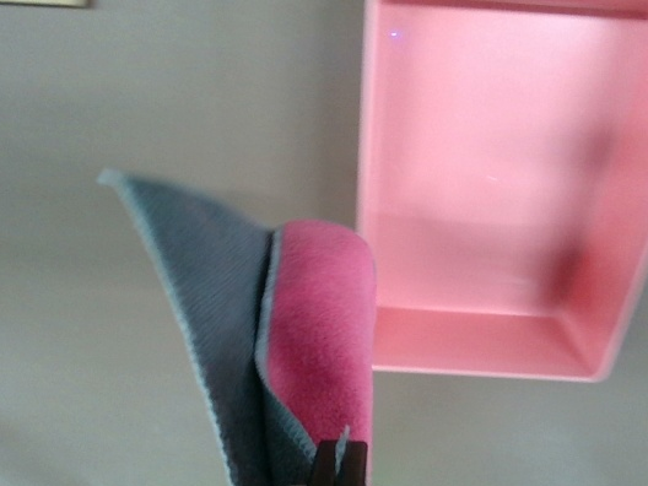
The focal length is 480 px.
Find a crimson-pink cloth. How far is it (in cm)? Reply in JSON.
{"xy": [317, 343], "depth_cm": 19.5}
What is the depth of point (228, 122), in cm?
43.7
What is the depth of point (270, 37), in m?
0.40
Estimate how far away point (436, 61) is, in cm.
41.0
